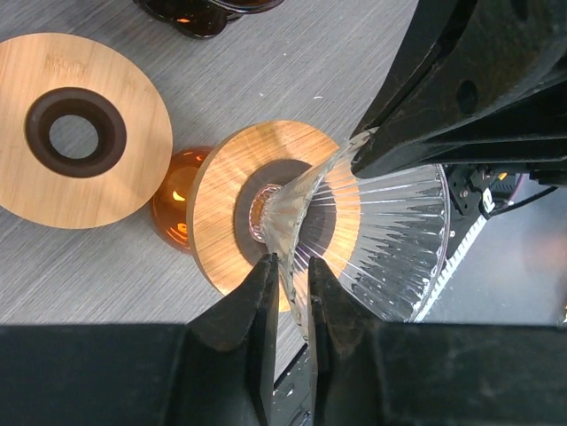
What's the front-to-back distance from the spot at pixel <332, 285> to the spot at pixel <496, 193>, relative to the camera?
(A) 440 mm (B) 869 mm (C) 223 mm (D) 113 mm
(A) 440 mm

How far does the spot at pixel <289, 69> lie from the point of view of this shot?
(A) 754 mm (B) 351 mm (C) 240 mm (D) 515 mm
(B) 351 mm

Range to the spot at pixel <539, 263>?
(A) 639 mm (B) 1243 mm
(A) 639 mm

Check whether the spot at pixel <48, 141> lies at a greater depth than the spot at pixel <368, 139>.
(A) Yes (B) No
(A) Yes

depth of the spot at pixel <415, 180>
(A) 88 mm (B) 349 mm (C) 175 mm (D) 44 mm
(C) 175 mm

